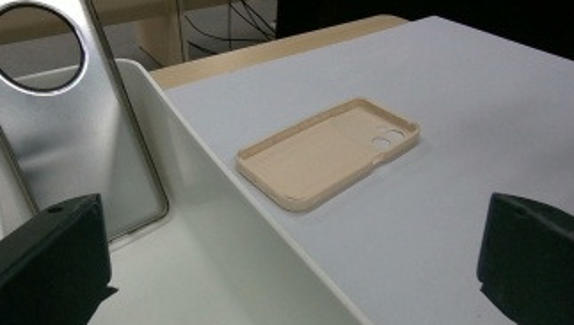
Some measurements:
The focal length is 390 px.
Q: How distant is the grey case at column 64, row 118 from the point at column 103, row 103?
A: roughly 2.6 centimetres
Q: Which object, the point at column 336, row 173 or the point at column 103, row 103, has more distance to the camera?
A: the point at column 336, row 173
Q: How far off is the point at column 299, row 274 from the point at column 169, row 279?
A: roughly 12.0 centimetres
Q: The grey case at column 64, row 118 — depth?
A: roughly 23.4 centimetres
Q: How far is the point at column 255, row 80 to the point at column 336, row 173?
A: roughly 18.3 centimetres
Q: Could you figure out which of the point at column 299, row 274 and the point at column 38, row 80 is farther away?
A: the point at column 38, row 80
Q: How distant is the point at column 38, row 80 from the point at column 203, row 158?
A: roughly 13.1 centimetres
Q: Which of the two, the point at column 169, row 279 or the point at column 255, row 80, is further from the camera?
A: the point at column 255, row 80
